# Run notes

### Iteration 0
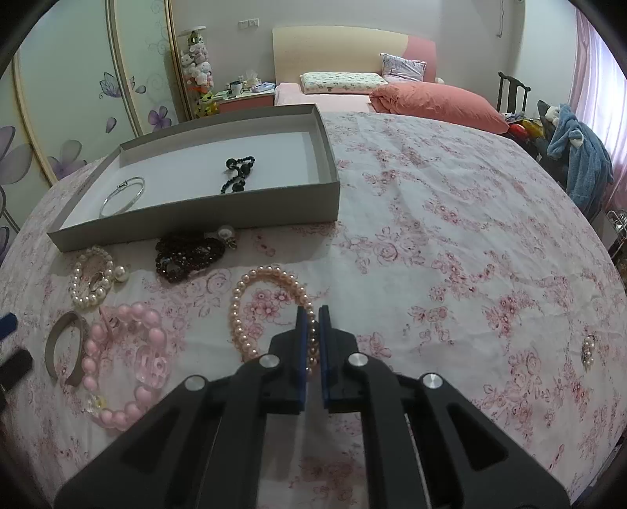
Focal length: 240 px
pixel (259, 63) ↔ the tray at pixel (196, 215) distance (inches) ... 86.5

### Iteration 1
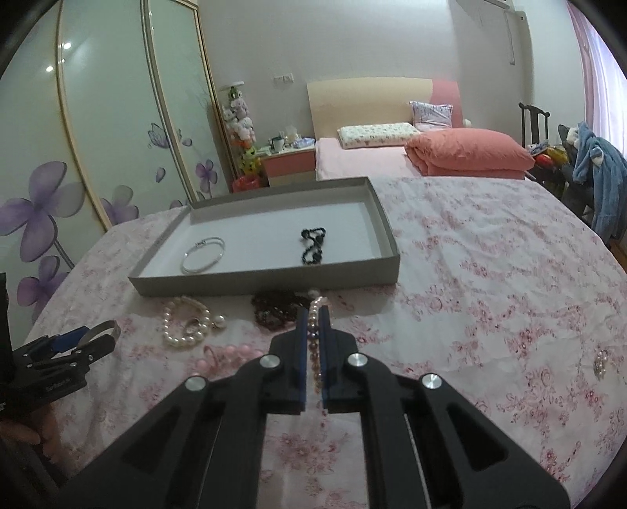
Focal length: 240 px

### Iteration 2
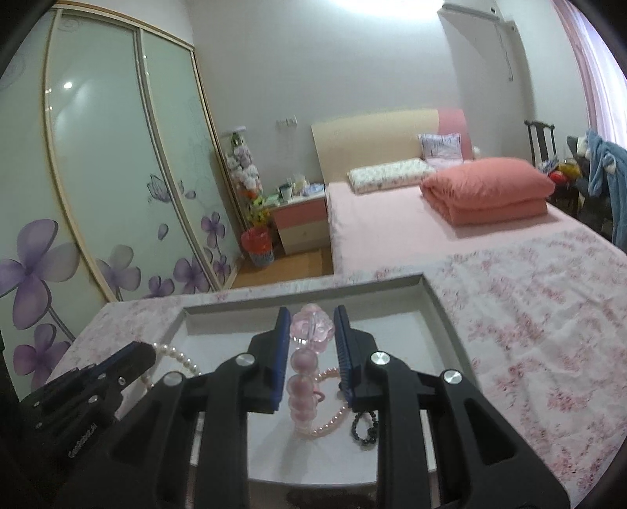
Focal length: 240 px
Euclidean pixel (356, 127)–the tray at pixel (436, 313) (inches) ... 79.0
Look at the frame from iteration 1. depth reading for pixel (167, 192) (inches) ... 51.7
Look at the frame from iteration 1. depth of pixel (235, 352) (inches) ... 7.2

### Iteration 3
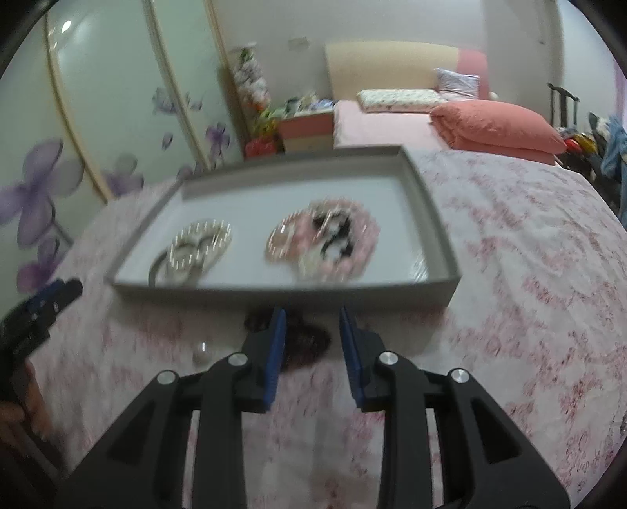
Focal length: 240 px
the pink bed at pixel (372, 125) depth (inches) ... 49.4
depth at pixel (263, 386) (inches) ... 2.7
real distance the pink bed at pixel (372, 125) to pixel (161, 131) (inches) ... 49.2
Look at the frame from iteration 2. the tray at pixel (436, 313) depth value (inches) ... 8.6
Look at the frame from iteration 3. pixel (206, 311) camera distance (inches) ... 7.1
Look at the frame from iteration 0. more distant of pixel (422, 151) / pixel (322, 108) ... pixel (322, 108)
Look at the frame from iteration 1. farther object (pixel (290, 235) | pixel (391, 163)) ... pixel (391, 163)
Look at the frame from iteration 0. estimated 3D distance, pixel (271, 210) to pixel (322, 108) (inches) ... 52.8
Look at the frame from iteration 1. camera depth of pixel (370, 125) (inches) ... 72.4
